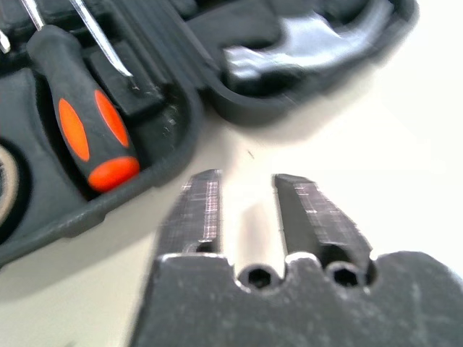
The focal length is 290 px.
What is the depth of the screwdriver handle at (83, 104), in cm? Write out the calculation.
Real size ≈ 2.5 cm
Endpoints: (56, 118), (105, 93)
Apparent size = √((105 - 56)² + (118 - 93)²) = 55 px
Distance = focal length · real size / apparent size = 290 · 2.5 / 55 = 13.2 cm
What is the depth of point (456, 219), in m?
0.131
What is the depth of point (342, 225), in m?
0.071
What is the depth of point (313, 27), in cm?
15.9
